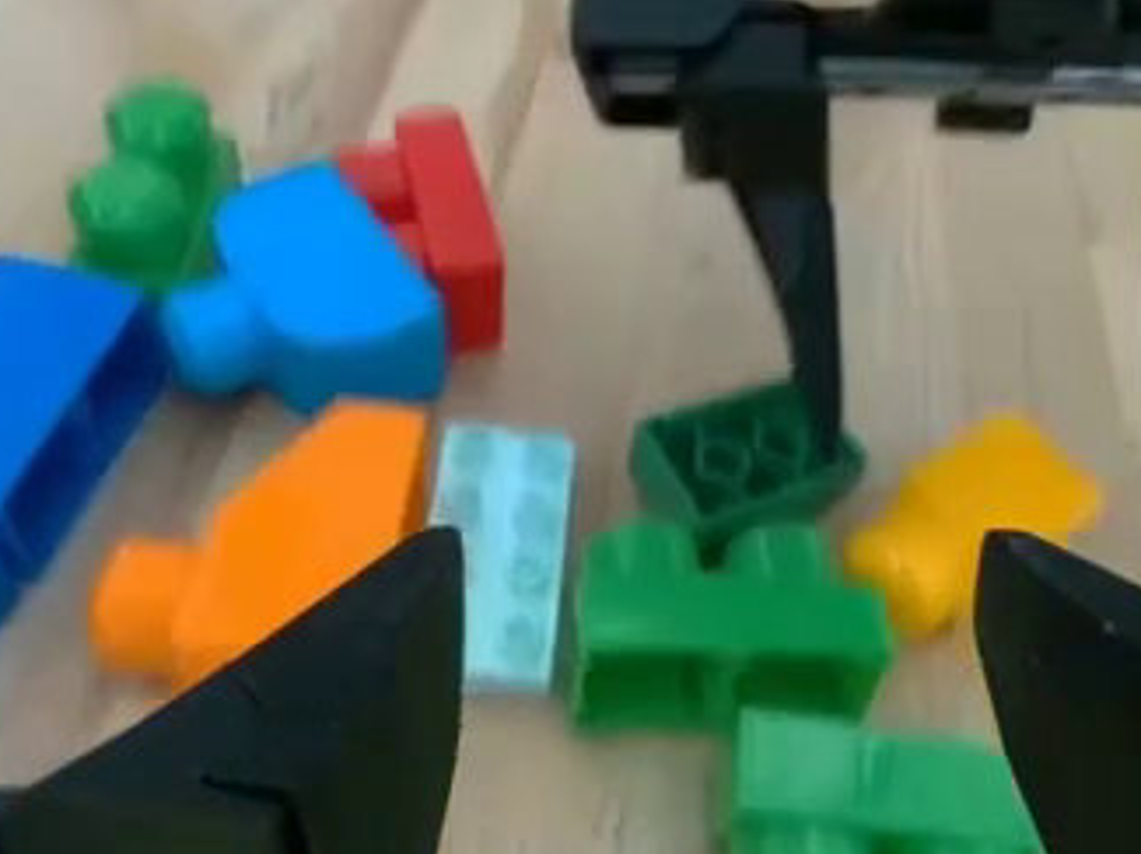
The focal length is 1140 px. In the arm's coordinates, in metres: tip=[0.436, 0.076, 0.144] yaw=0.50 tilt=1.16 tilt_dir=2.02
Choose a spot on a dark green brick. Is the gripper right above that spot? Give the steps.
Dark green brick: pixel (747, 463)
Where the gripper would land: below the picture
Error right in the picture ≈ 0.030 m
Error up in the picture ≈ 0.110 m
Picture right, in the arm's axes = (cos(yaw), sin(yaw)) = (cos(0.50), sin(0.50)) = (0.878, 0.479)
Picture up, in the arm's axes = (-sin(yaw), cos(yaw)) = (-0.479, 0.878)
Move = error right * picture right + error up * picture up = 0.030 * (0.878, 0.479) + 0.110 * (-0.479, 0.878) = (-0.026, 0.111) m
New position = tip + move = (0.436, 0.076) + (-0.026, 0.111) = (0.410, 0.187) m
Length of the move = sqrt((-0.026)^2 + 0.111^2) = 0.114 m
Lined up (within 0.02 m)? 0.114 >= 0.02, so no
